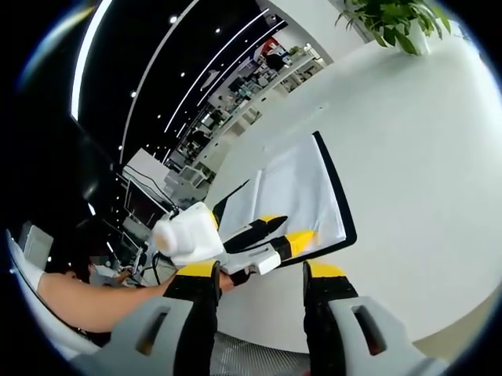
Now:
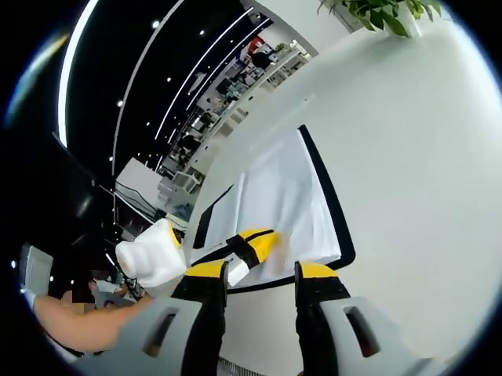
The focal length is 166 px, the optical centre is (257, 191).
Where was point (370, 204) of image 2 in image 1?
[370, 200]
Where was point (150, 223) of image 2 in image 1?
[164, 210]
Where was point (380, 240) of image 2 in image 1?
[377, 227]
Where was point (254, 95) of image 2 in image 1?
[267, 97]
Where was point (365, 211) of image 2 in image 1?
[366, 206]
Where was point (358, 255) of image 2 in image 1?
[359, 240]
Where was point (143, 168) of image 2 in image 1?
[152, 159]
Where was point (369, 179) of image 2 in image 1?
[370, 181]
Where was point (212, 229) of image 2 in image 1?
[227, 219]
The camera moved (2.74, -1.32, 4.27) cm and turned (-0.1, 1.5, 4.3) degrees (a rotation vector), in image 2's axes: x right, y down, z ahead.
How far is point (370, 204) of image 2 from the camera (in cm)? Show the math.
In image 1: (370, 200)
Lens distortion: too large to triangulate
Estimated depth ≈ 14.9 cm
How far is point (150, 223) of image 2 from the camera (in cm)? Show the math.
In image 1: (164, 210)
Lens distortion: too large to triangulate
Estimated depth ≈ 57.5 cm
